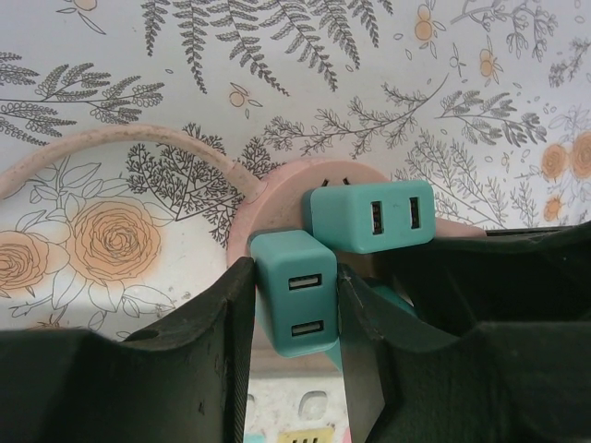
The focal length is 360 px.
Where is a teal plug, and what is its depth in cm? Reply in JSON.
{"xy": [372, 217], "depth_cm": 13.4}
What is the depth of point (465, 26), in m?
0.230
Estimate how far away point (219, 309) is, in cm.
9.1
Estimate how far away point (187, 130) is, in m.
0.175
